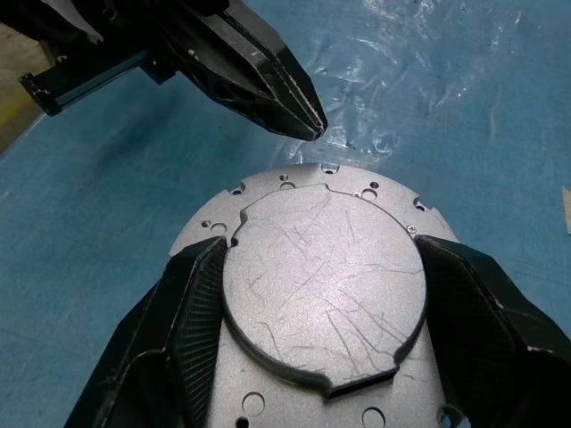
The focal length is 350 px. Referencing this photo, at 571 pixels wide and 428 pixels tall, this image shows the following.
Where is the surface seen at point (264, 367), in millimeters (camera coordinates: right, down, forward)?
(-4, 34, 77)

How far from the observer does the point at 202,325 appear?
74 millimetres

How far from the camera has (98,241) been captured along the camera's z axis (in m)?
0.140

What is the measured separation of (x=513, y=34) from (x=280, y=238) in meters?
0.244

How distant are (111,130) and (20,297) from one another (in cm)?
8.5

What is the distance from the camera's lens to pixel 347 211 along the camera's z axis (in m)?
0.100

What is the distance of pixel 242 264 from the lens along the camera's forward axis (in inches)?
3.55

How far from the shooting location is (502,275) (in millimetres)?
71

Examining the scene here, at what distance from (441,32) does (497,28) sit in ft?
0.136

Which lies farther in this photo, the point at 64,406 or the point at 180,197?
the point at 180,197

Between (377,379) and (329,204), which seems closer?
(377,379)

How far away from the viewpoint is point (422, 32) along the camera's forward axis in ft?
0.754

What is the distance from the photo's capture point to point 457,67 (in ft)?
0.696

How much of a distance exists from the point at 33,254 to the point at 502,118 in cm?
23.5

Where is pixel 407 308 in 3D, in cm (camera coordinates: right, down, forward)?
(2.9, 2.2, 8.1)

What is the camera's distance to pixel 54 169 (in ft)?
0.520

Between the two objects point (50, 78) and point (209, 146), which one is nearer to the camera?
point (50, 78)

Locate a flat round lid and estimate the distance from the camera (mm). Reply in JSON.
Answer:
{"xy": [322, 285], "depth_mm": 85}
